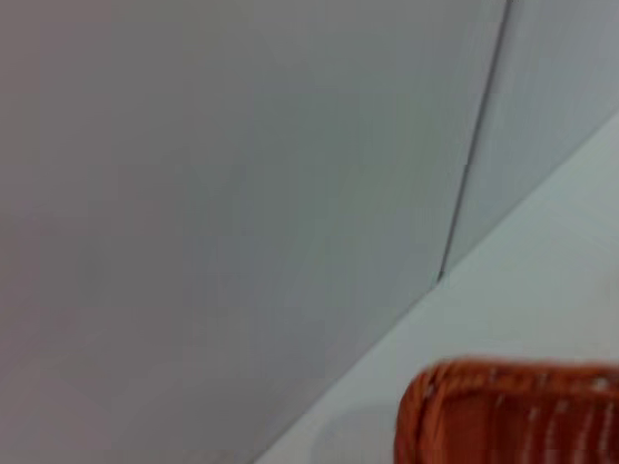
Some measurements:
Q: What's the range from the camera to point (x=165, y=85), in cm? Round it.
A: Close to 18 centimetres.
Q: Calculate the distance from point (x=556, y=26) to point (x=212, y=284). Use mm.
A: Approximately 242 millimetres.
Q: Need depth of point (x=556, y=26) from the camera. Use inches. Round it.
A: 14 inches.
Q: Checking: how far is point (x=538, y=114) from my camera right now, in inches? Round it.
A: About 16 inches.
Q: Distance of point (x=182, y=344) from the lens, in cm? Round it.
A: Somewhere near 24 centimetres.
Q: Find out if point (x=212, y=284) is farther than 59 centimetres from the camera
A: No.
